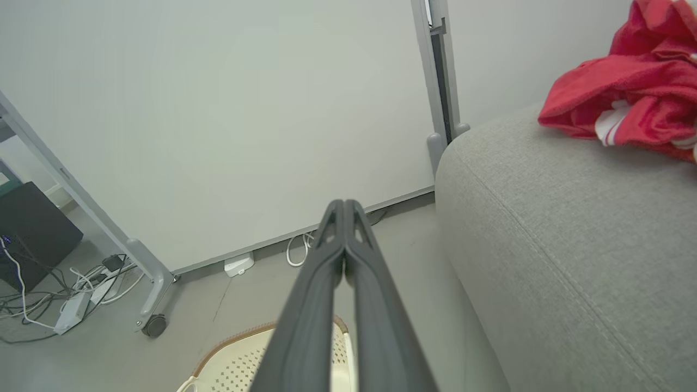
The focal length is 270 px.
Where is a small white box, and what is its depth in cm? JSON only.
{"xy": [240, 263], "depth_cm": 87.8}
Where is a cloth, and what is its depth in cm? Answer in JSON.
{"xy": [621, 99], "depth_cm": 25.9}
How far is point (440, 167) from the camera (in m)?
0.470
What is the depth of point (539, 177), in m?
0.283
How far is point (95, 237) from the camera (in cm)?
166.9
